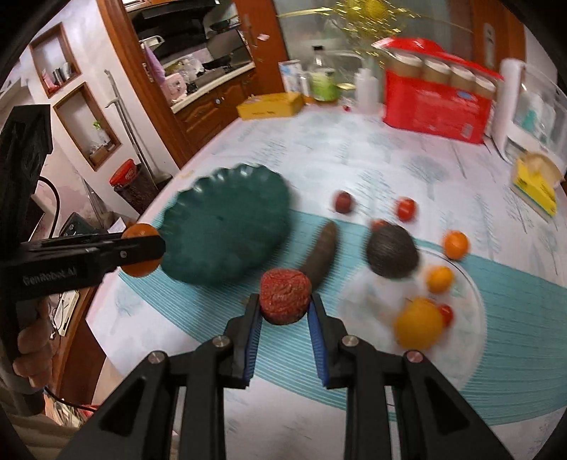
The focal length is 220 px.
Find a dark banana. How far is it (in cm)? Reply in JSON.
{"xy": [323, 253], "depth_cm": 23.9}
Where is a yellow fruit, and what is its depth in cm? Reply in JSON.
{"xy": [420, 324], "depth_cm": 15.7}
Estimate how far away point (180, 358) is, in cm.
6.5
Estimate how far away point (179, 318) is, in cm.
25.9
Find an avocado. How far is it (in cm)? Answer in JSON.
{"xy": [392, 253], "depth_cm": 19.9}
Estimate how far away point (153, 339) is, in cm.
24.6
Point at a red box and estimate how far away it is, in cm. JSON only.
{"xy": [436, 106], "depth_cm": 30.8}
